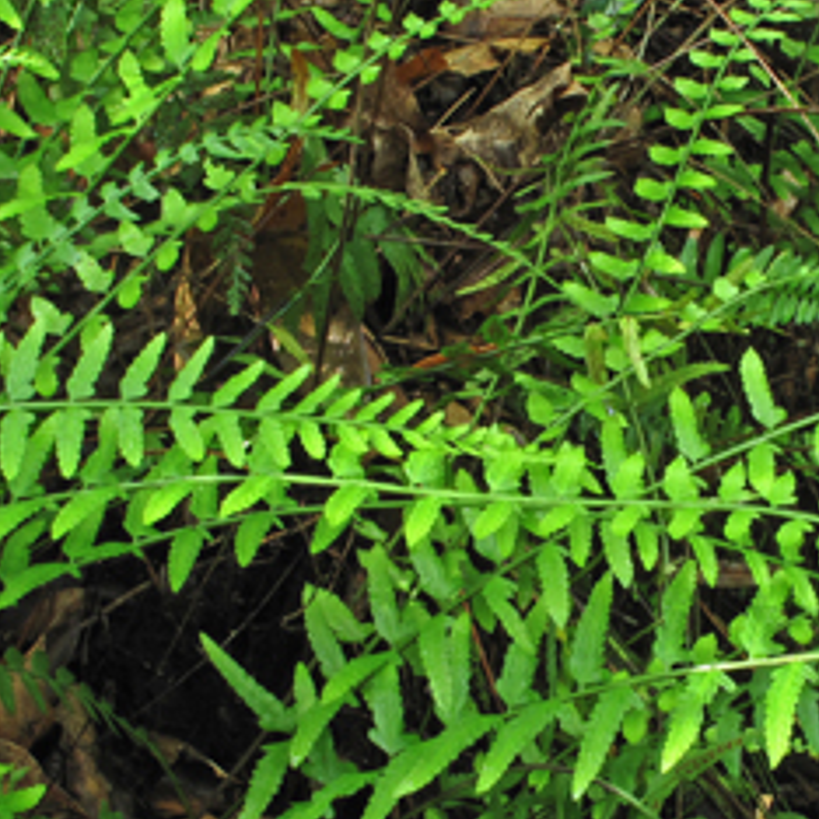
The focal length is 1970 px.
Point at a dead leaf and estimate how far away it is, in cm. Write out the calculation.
Position in the image: (505, 127)
Endpoints: (435, 166), (579, 85)
Size in pixels = √((579 - 435)² + (166 - 85)²) = 165 px
Real size ≈ 7.5 cm
Distance = focal length · real size / size in pixels = 1970 · 7.5 / 165 = 89.5 cm
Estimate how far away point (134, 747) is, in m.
0.770
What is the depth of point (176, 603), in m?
0.778
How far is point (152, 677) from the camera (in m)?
0.779
